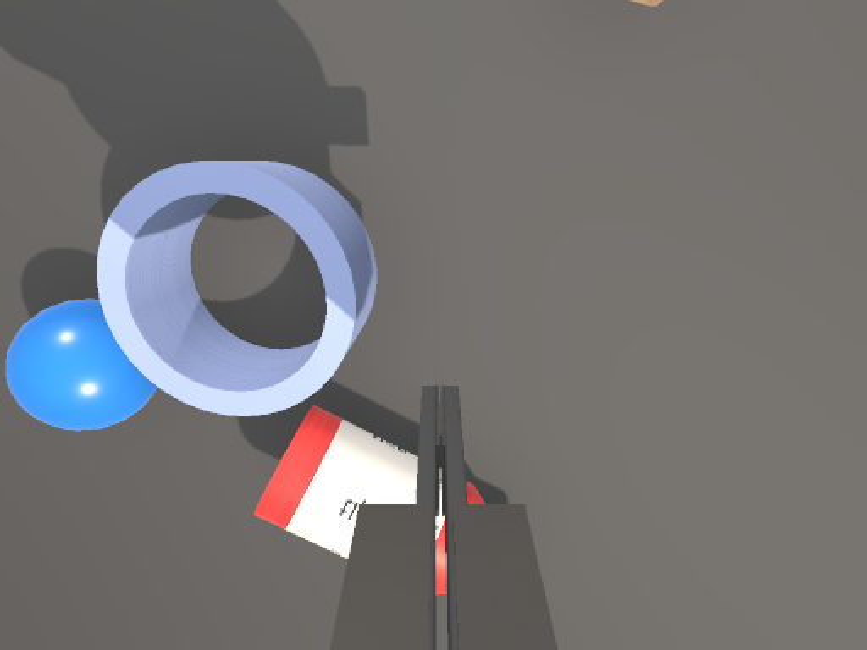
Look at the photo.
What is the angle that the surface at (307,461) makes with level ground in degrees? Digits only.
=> 43
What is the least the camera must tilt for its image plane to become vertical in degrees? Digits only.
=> 72
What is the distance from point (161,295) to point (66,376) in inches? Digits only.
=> 2
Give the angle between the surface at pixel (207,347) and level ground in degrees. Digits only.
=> 90
